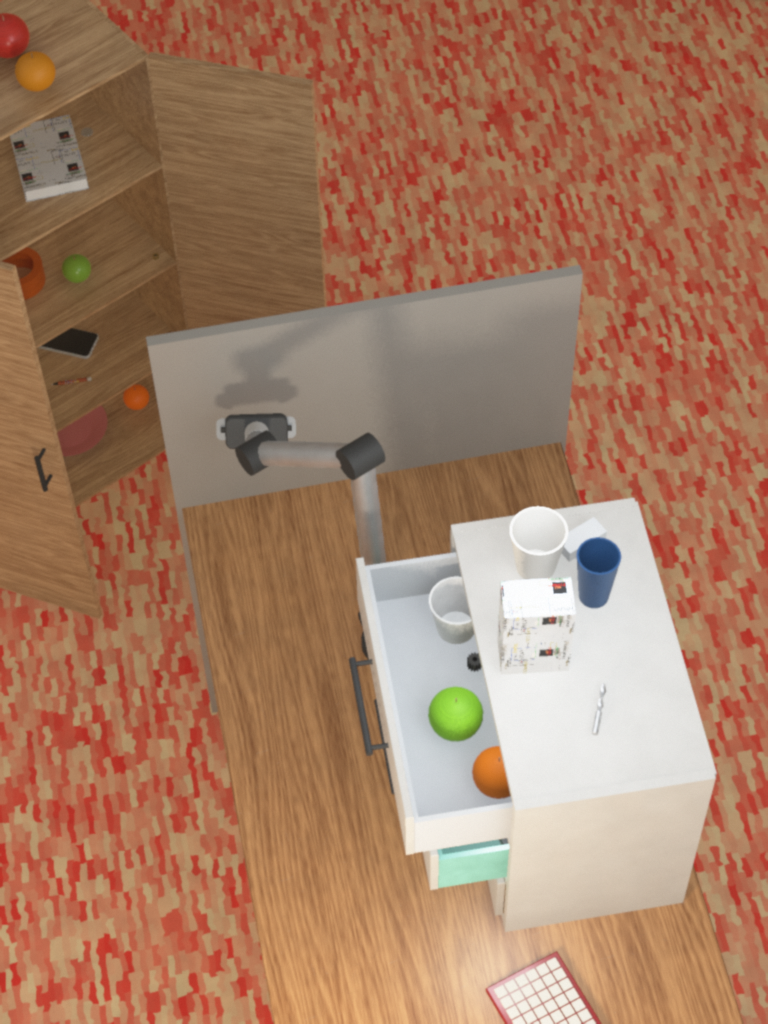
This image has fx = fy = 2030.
From this vantage point, how far off is the box located at (x=535, y=625)? Reply in plain English. I'd say 2.89 m.
What's the range from the camera to the cup located at (x=537, y=542)? Reply in plain English. Roughly 3.11 m.
How far away does the surface at (x=635, y=730) sit from the point where this was shot? Reply in plain English. About 2.95 m from the camera.
Range to the surface at (x=137, y=750)? Reply in plain English. About 4.30 m from the camera.
quick q: the surface at (x=554, y=908) farther from cam than the surface at (x=710, y=715)? no
please estimate depth for the surface at (x=388, y=805)
Reply in plain English. 3.37 m from the camera.
